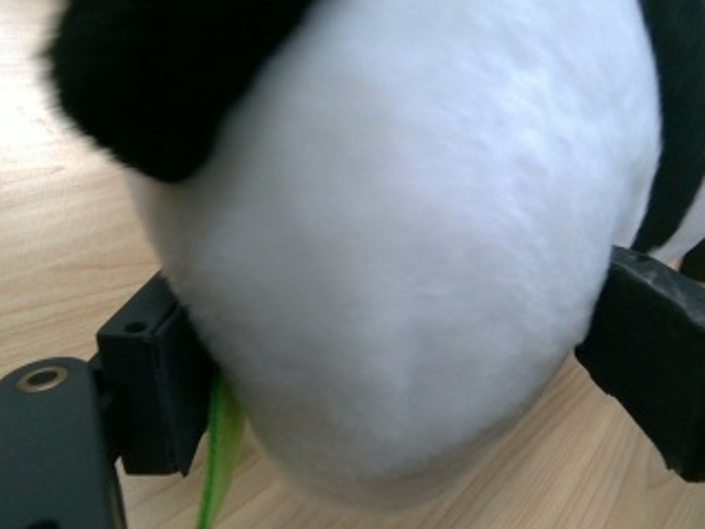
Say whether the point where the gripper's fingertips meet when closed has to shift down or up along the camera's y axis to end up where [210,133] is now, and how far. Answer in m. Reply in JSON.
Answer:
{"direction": "up", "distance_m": 0.022}

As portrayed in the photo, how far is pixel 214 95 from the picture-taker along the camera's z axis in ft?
0.227

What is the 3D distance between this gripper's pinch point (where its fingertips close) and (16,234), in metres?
0.172

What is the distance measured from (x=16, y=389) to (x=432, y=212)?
0.209 feet

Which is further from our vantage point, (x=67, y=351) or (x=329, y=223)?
(x=67, y=351)

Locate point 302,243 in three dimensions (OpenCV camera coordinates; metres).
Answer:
(-0.008, -0.003, 0.074)

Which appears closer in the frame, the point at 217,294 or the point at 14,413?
the point at 14,413

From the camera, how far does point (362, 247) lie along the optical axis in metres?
0.073

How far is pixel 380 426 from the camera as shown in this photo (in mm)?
87

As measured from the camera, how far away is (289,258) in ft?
0.248

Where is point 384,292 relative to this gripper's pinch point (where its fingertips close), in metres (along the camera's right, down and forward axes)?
(-0.006, 0.002, -0.035)

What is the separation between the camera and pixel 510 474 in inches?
8.05

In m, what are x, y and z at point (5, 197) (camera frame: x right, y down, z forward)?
(-0.149, -0.029, 0.206)

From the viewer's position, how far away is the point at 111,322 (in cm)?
7.4

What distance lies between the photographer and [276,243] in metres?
0.075

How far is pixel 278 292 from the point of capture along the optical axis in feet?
0.257

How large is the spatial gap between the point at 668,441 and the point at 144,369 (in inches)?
3.15

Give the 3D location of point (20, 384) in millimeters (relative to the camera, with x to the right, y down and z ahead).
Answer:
(-46, 17, 66)

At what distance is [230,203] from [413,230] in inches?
1.14

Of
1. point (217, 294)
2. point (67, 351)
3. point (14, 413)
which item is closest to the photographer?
point (14, 413)

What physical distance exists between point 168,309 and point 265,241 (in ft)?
0.064

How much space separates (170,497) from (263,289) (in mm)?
112

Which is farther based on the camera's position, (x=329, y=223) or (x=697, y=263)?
(x=697, y=263)

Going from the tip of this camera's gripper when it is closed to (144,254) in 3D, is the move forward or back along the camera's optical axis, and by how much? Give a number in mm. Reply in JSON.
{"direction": "forward", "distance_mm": 101}

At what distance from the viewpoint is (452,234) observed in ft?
0.244

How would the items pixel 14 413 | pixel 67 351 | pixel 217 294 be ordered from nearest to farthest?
pixel 14 413 < pixel 217 294 < pixel 67 351
